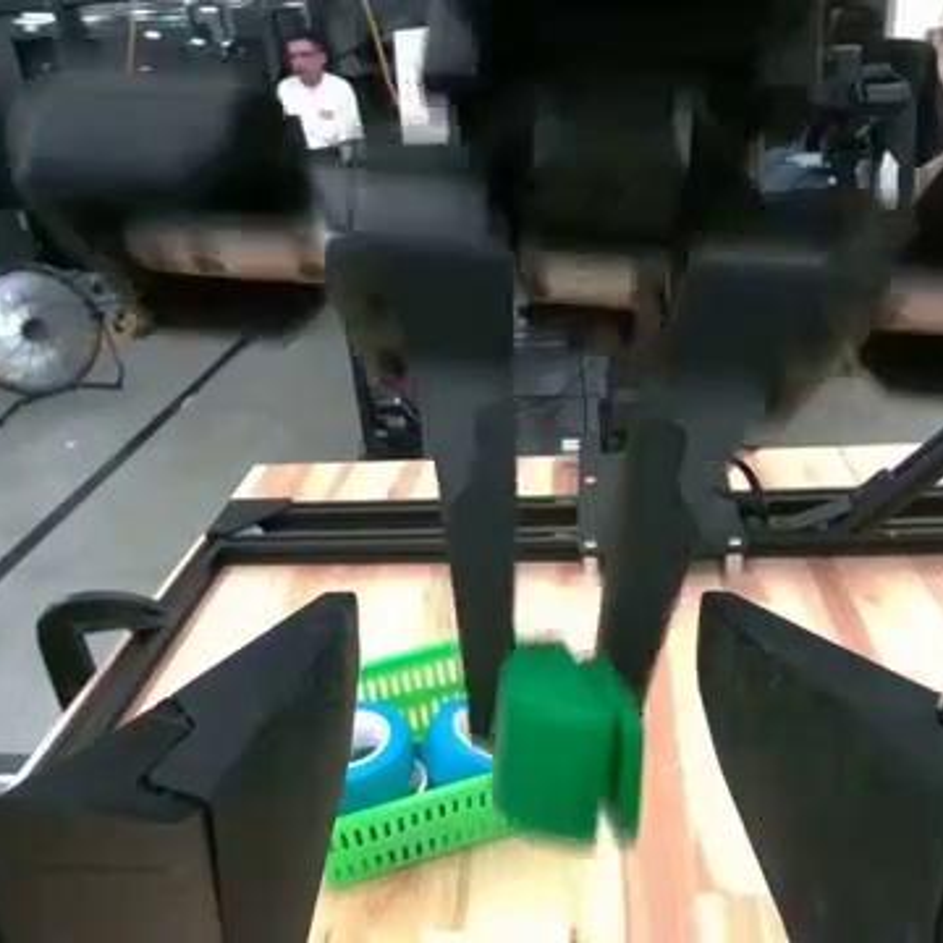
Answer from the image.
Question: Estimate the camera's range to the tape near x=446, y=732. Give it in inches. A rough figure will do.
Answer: 18 in

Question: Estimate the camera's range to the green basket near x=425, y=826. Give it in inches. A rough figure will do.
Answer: 17 in

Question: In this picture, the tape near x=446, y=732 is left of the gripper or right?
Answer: left

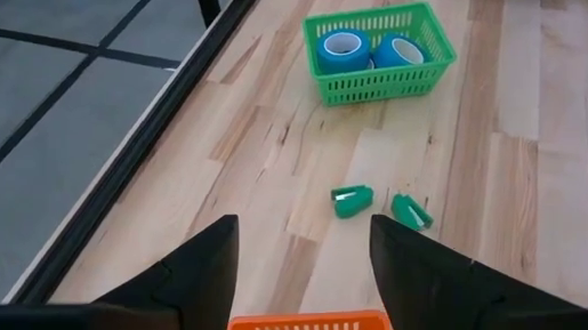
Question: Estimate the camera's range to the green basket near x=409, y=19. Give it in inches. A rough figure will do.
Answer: 18 in

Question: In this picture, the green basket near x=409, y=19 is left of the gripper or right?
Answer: right

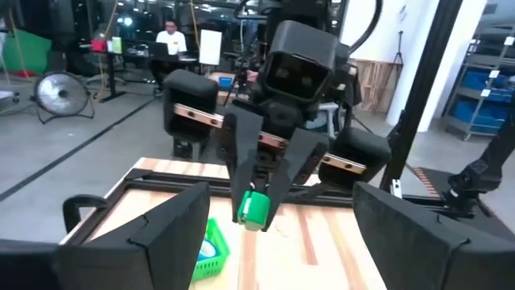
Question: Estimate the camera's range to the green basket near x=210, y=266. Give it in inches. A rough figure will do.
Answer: 19 in

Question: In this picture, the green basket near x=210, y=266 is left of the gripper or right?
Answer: left

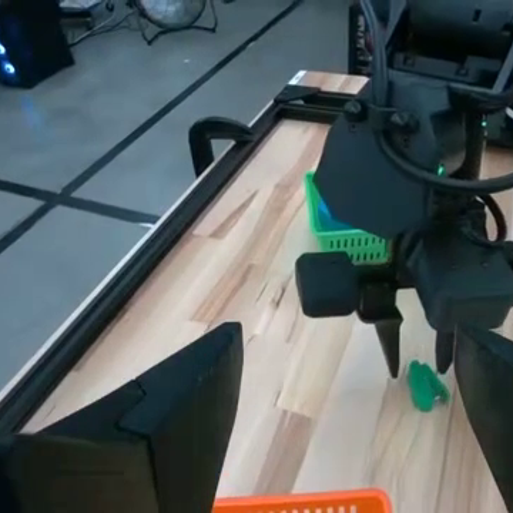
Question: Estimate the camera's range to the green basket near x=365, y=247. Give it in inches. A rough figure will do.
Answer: 18 in

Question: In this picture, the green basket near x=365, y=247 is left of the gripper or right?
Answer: right

